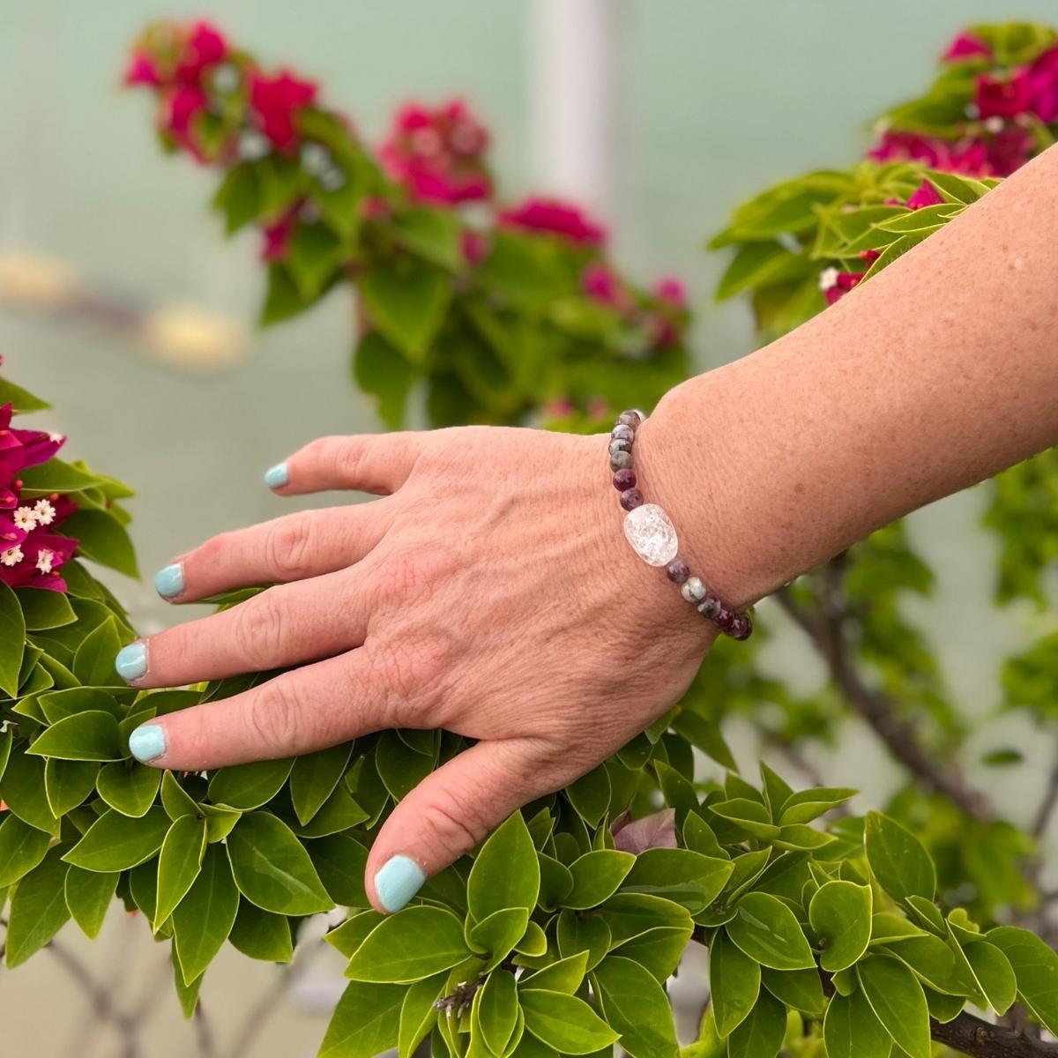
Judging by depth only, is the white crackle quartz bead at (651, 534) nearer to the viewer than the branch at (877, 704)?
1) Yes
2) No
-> 1
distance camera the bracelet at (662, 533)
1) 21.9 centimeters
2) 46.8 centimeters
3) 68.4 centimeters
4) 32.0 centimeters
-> 2
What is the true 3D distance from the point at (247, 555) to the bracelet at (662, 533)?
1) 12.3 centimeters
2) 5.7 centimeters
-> 1
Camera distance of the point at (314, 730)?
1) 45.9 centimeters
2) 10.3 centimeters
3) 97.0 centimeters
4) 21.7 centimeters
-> 1
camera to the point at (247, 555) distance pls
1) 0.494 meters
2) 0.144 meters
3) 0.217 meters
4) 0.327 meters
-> 1
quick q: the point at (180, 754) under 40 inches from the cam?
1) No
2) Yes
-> 2
